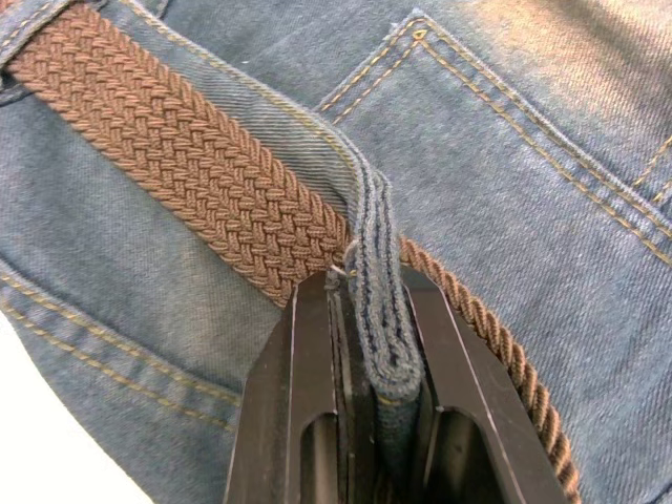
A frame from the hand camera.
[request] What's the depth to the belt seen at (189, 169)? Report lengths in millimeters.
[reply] about 105 mm
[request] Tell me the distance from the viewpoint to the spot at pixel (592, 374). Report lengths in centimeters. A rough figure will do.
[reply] about 9 cm
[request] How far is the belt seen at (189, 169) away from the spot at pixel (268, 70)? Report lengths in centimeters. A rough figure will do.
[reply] about 4 cm
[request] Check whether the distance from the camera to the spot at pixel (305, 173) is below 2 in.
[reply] nope
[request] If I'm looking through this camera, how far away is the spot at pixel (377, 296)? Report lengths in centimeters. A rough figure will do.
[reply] about 7 cm
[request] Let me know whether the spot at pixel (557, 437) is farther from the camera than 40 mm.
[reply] yep
